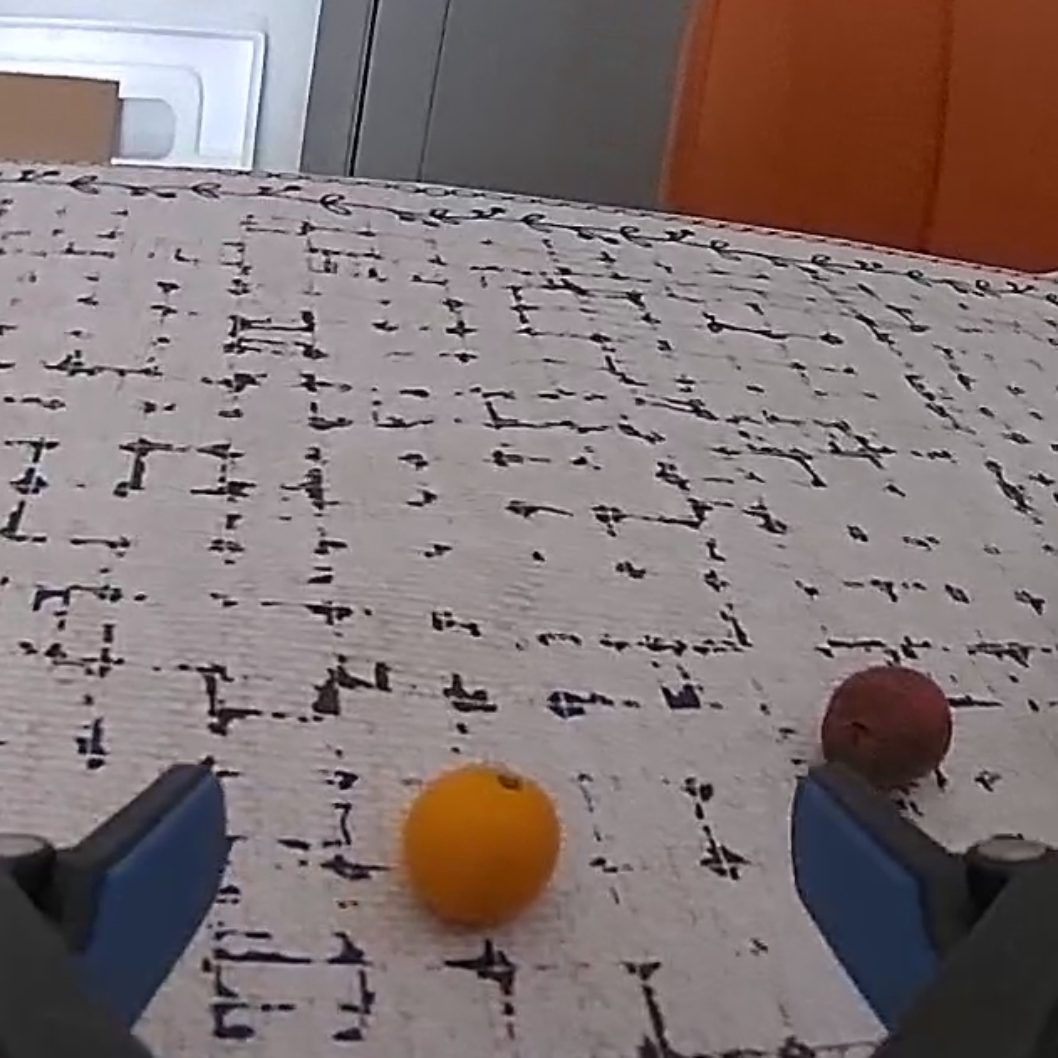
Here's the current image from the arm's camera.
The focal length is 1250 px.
Measured side to side, is the small orange fruit located at (485, 835) larger than 5.7 centimeters? Yes or no?
=> No
Range to the small dark red fruit located at (884, 721)? Answer in cm. Roughly is fine. Answer in a sentence.
=> The small dark red fruit located at (884, 721) sits 22 centimeters from the camera.
I want to know how far the small orange fruit located at (485, 835) is from the camera. Answer in cm. Roughly is fine. Answer in a sentence.
=> From the lens, the small orange fruit located at (485, 835) is about 18 centimeters away.
Measure the straight-line distance from the small orange fruit located at (485, 835) to the small dark red fruit located at (884, 721). Answer in cm. Roughly is fine. Answer in a sentence.
=> Between the small orange fruit located at (485, 835) and the small dark red fruit located at (884, 721), the distance is 8 centimeters.
